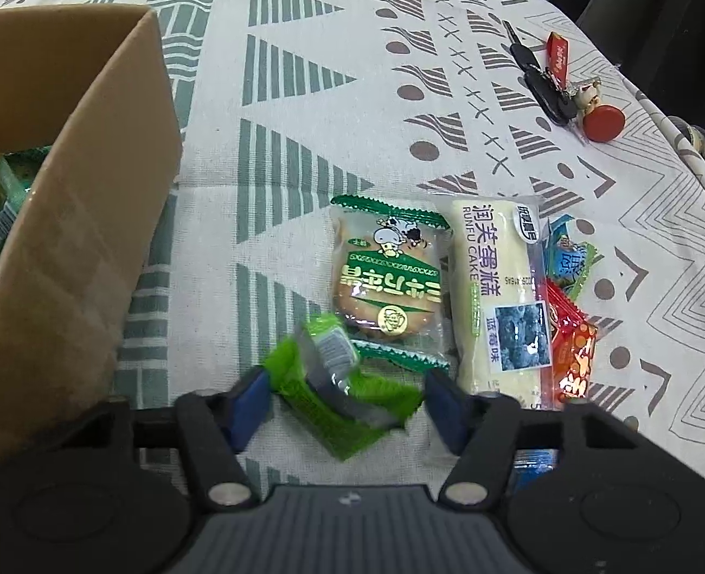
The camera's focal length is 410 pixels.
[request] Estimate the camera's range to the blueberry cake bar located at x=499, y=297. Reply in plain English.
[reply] Along the camera's viewing axis, the blueberry cake bar located at x=499, y=297 is 170 mm out.
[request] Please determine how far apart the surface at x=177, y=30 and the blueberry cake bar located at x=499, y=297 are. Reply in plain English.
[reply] The estimated distance from the blueberry cake bar located at x=499, y=297 to the surface at x=177, y=30 is 259 mm.
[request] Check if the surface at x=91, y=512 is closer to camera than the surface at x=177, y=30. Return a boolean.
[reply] true
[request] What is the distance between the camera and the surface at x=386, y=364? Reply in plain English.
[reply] The distance between the lens and the surface at x=386, y=364 is 174 mm.
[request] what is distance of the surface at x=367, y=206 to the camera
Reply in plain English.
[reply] In this image, the depth of the surface at x=367, y=206 is roughly 193 mm.
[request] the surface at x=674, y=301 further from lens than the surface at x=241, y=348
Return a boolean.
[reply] true
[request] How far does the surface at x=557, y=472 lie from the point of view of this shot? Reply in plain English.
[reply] The distance from the camera to the surface at x=557, y=472 is 61 mm.
